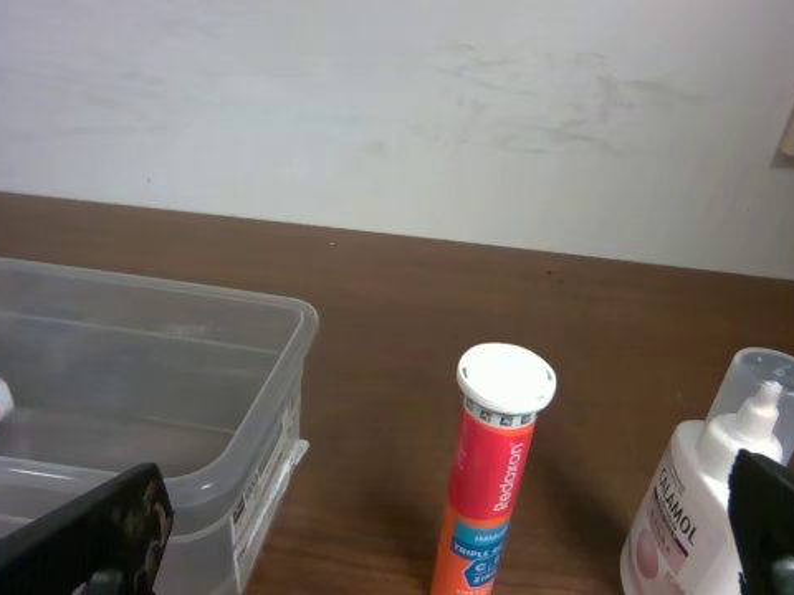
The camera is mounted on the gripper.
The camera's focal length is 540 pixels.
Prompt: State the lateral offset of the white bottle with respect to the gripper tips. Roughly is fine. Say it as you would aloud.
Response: One hundred three millimetres right.

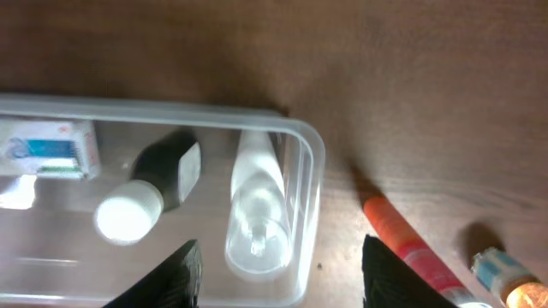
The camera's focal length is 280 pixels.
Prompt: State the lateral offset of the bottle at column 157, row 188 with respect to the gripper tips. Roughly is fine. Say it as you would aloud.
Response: Seventy millimetres left.

